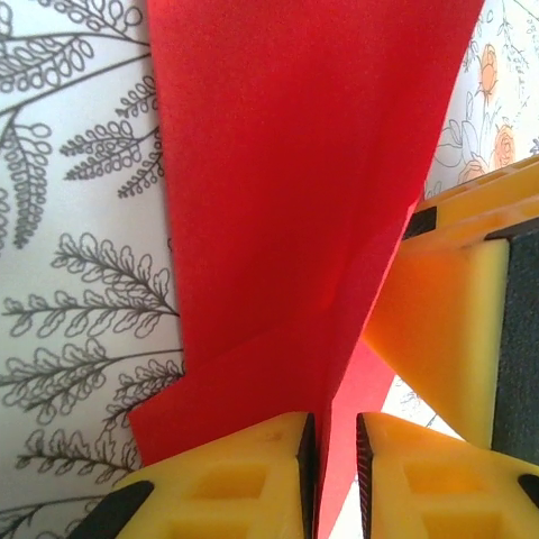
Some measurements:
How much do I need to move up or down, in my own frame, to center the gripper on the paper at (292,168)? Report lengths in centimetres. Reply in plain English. Should be 5.2cm up.
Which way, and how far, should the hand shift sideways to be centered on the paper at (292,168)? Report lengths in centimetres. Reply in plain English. For the paper at (292,168): 0.9cm left.
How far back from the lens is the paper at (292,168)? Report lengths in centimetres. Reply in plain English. Roughly 8.9cm from the viewpoint.
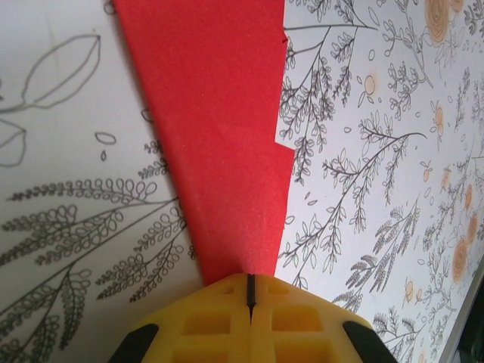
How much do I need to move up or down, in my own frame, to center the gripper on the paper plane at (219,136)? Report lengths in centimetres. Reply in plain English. Should be 4.7cm up.
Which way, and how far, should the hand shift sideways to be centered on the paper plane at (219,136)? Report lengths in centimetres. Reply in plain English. For the paper plane at (219,136): 0.9cm left.
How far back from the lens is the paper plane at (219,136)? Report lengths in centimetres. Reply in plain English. Roughly 8.3cm from the viewpoint.
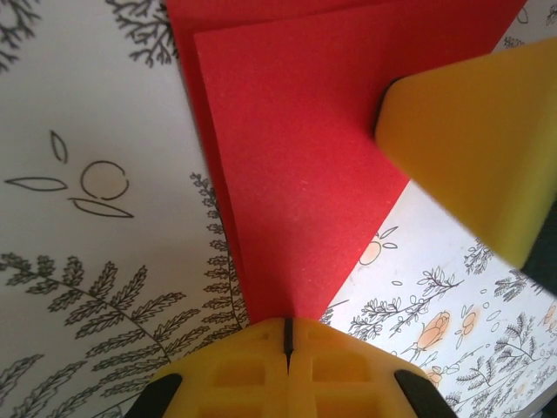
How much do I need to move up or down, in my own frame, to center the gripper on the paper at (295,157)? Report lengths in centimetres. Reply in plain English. Should be 5.0cm up.
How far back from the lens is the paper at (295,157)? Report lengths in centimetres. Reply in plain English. Roughly 7.4cm from the viewpoint.
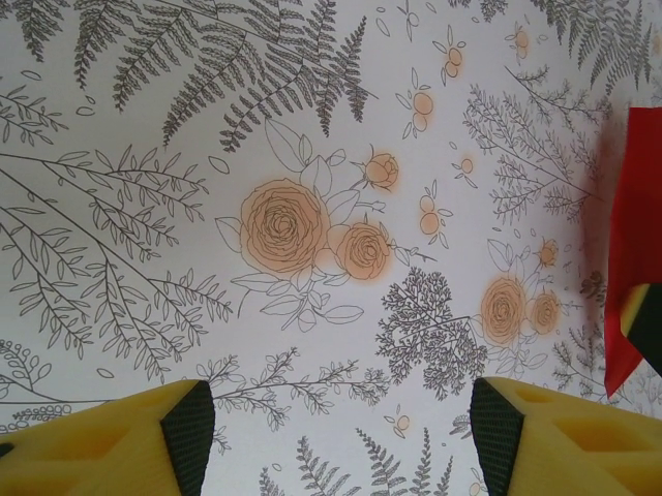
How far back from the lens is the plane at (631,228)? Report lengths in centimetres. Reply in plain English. Roughly 27.0cm from the viewpoint.
